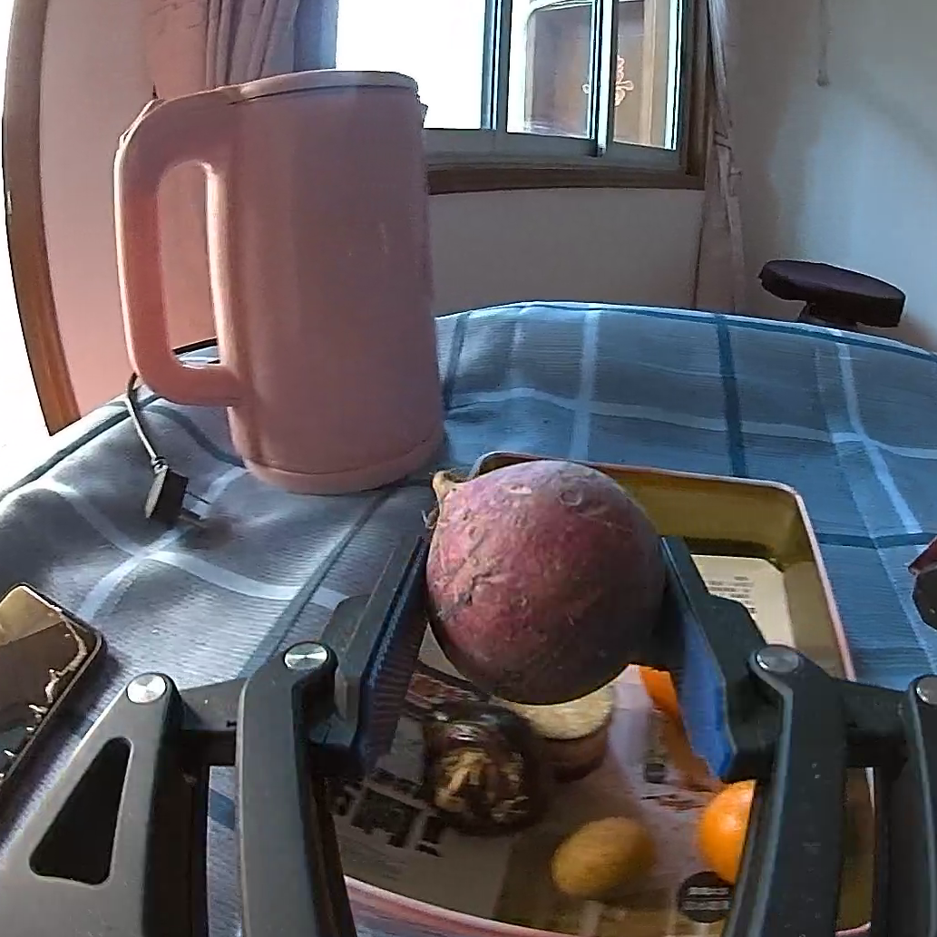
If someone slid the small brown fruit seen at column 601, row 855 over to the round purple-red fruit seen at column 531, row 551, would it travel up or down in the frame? up
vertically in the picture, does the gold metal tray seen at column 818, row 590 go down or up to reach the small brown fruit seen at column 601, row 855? down
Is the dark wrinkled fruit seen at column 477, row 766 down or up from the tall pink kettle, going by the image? down
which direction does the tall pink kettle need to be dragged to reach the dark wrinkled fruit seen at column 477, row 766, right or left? right
